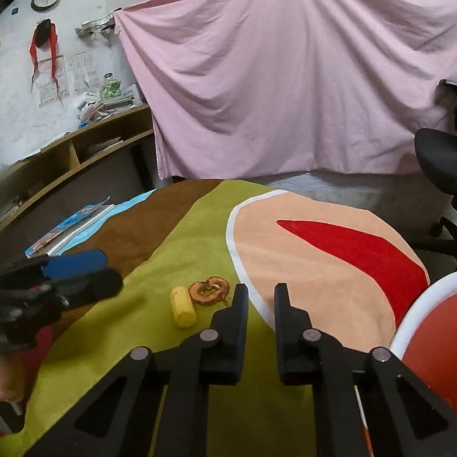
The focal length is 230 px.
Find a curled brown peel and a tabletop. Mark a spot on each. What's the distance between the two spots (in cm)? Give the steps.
Curled brown peel: pixel (209, 291), depth ≈ 15.1 cm
Tabletop: pixel (91, 356), depth ≈ 10.8 cm
Difference across the image ≈ 9.4 cm
Depth difference = 15.1 - 10.8 = 4.3 cm
Straight-line distance = √(difference across the image² + depth difference²) = √(9.4² + 4.3²) = 10.3 cm
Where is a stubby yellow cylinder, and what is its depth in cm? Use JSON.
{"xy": [183, 312], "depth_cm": 12.8}
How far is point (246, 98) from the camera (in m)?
0.817
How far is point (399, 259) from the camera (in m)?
0.176
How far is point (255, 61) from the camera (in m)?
0.708
